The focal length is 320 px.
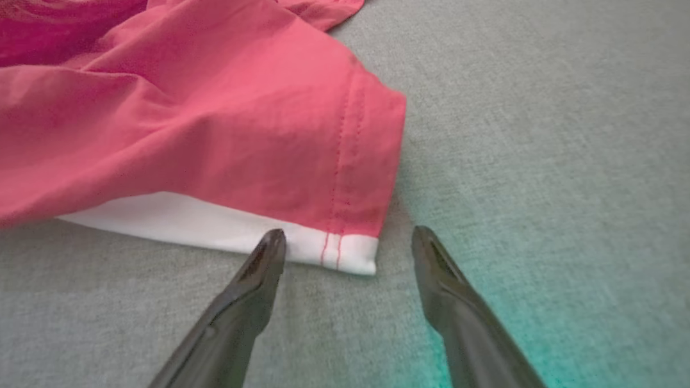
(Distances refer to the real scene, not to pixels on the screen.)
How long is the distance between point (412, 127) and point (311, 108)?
52mm

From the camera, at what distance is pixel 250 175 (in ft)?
0.342

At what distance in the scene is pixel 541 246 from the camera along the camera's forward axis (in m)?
0.099

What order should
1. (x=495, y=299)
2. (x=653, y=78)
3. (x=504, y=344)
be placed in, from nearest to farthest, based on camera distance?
(x=504, y=344), (x=495, y=299), (x=653, y=78)

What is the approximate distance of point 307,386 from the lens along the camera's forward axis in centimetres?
8.3

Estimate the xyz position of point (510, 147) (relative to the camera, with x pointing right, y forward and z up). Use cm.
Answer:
(6.4, 12.4, 1.8)

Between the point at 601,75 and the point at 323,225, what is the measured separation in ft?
0.483

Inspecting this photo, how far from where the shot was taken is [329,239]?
0.102 metres

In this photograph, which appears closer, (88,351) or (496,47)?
(88,351)

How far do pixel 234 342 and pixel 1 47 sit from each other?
22.2cm

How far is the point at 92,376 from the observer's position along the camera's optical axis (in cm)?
8.8

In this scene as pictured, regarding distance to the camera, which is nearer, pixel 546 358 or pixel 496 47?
pixel 546 358

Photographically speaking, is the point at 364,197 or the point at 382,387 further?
the point at 364,197

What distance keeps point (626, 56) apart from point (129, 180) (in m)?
0.224

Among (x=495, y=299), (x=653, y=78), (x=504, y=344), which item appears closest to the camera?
(x=504, y=344)

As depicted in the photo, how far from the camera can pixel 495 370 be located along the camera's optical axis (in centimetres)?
6.3

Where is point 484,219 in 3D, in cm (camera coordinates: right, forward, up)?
(4.7, 10.6, -0.9)

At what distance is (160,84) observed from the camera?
5.51 inches

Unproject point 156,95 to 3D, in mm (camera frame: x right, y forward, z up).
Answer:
(-79, 133, 41)

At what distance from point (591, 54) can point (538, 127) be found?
0.218 feet

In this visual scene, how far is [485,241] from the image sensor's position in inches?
4.01

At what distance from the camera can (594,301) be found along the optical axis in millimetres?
87

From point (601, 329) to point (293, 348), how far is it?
86 millimetres
